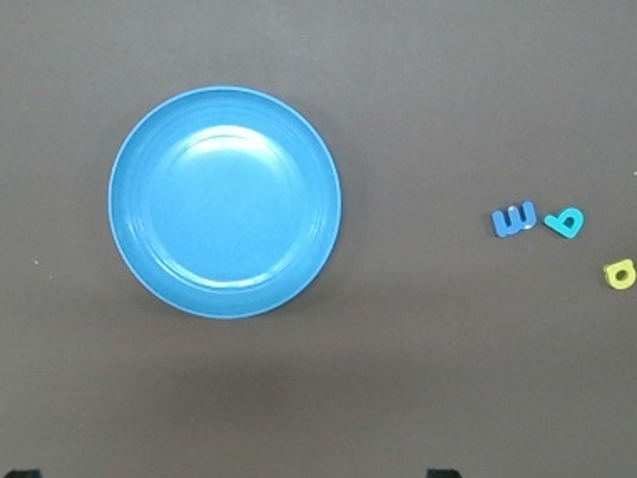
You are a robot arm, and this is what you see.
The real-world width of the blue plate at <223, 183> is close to 19.6 cm.
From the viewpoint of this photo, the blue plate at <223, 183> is 56.2 cm away.
